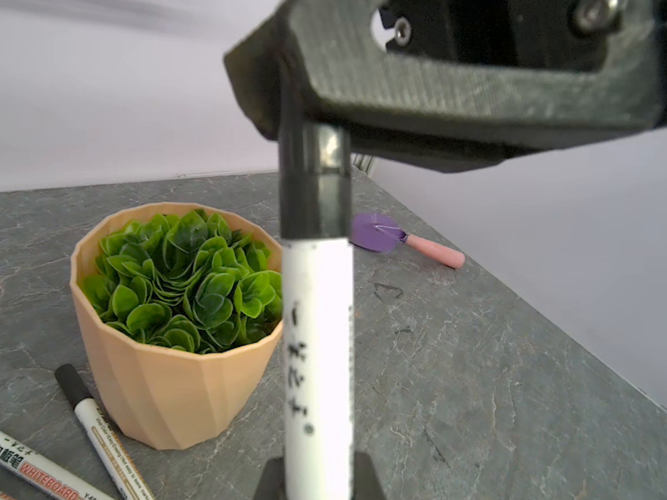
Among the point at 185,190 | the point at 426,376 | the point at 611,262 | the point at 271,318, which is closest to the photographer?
the point at 271,318

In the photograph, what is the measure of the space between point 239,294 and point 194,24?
397mm

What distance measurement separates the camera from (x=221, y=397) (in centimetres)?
22.0

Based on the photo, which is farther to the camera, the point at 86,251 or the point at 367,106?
the point at 86,251

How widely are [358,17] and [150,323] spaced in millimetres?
209

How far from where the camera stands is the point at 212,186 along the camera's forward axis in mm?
548

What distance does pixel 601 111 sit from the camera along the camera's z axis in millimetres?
77

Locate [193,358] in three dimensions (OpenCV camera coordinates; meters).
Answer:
(-0.071, 0.051, 0.185)

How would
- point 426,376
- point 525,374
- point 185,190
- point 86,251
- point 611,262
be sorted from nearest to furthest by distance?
1. point 86,251
2. point 426,376
3. point 525,374
4. point 185,190
5. point 611,262

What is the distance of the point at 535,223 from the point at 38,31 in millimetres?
690

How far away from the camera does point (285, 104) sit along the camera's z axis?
63 millimetres

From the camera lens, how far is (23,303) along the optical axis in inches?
12.00

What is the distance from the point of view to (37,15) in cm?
36.7

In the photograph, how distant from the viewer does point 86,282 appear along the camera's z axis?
0.221 metres

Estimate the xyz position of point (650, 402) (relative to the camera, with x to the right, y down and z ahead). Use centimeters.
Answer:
(41.5, 19.0, 52.1)

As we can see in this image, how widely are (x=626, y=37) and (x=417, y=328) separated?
16.25 inches

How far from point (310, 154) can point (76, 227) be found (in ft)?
1.412

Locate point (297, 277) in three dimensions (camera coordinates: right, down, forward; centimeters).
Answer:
(-0.6, 0.4, 6.1)

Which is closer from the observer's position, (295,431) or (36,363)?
(295,431)

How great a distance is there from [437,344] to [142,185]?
42.2 cm

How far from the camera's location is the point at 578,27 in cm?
8.0

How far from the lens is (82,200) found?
426 mm
